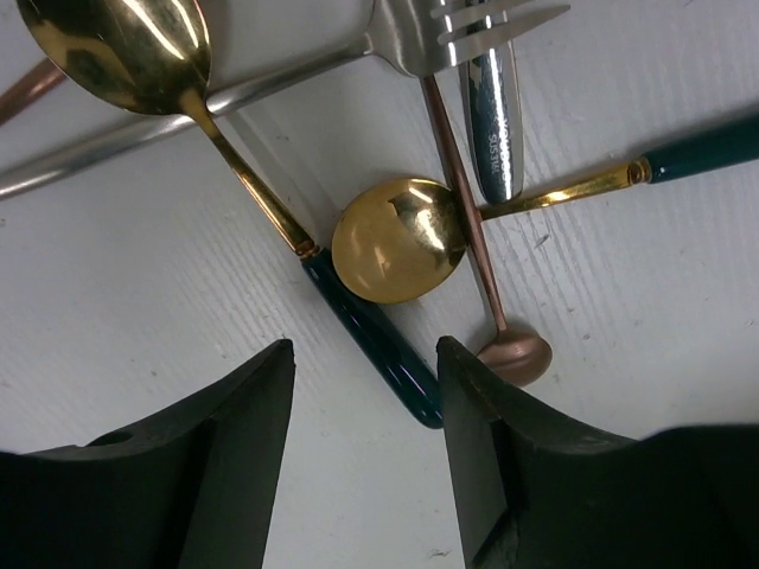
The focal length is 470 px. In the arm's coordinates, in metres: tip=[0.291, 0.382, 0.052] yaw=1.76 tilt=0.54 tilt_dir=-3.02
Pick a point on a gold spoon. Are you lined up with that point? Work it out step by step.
Gold spoon: pixel (120, 49)
Going straight down, the gripper lands at: (365, 326)
Error right in the image ≈ -0.062 m
Error up in the image ≈ 0.087 m
Image right, in the arm's axes = (cos(yaw), sin(yaw)) = (cos(1.76), sin(1.76)) = (-0.188, 0.982)
Image up, in the arm's axes = (-sin(yaw), cos(yaw)) = (-0.982, -0.188)
Move = error right × image right + error up × image up = -0.062 × (-0.188, 0.982) + 0.087 × (-0.982, -0.188) = (-0.074, -0.077) m
New position = tip + move = (0.291, 0.382) + (-0.074, -0.077) = (0.217, 0.305) m
Length of the move = √((-0.074)² + (-0.077)²) = 0.107 m
Lined up (within 0.02 m)? 0.107 ≥ 0.02, so no
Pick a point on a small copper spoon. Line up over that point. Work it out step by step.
Small copper spoon: pixel (516, 353)
Going straight down, the gripper lands at: (365, 326)
Error right in the image ≈ 0.055 m
Error up in the image ≈ -0.014 m
Image right, in the arm's axes = (cos(yaw), sin(yaw)) = (cos(1.76), sin(1.76)) = (-0.188, 0.982)
Image up, in the arm's axes = (-sin(yaw), cos(yaw)) = (-0.982, -0.188)
Move = error right × image right + error up × image up = 0.055 × (-0.188, 0.982) + (-0.014) × (-0.982, -0.188) = (0.003, 0.057) m
New position = tip + move = (0.291, 0.382) + (0.003, 0.057) = (0.294, 0.439) m
Length of the move = √(0.003² + 0.057²) = 0.057 m
Lined up before the move (within 0.02 m)? 0.057 ≥ 0.02, so no
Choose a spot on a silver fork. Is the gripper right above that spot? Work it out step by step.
Silver fork: pixel (409, 36)
Going straight down, the gripper lands at: (365, 326)
Error right in the image ≈ 0.014 m
Error up in the image ≈ 0.091 m
Image right, in the arm's axes = (cos(yaw), sin(yaw)) = (cos(1.76), sin(1.76)) = (-0.188, 0.982)
Image up, in the arm's axes = (-sin(yaw), cos(yaw)) = (-0.982, -0.188)
Move = error right × image right + error up × image up = 0.014 × (-0.188, 0.982) + 0.091 × (-0.982, -0.188) = (-0.092, -0.003) m
New position = tip + move = (0.291, 0.382) + (-0.092, -0.003) = (0.199, 0.379) m
Length of the move = √((-0.092)² + (-0.003)²) = 0.092 m
Lined up (within 0.02 m)? 0.092 ≥ 0.02, so no
